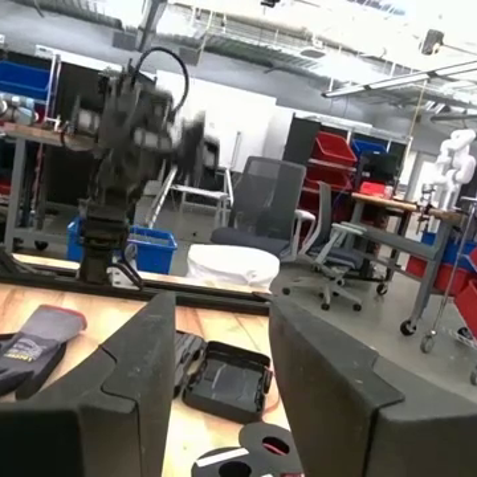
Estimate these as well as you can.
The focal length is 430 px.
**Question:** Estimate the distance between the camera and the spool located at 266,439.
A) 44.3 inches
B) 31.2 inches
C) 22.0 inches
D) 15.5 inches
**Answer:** D) 15.5 inches

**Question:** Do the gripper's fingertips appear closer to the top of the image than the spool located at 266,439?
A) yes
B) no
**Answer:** A) yes

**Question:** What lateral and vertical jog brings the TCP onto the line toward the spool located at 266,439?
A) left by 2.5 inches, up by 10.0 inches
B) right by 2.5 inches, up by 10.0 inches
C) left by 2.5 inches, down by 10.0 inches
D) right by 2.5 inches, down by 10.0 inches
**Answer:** D) right by 2.5 inches, down by 10.0 inches

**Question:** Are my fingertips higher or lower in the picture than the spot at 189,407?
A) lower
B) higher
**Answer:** B) higher

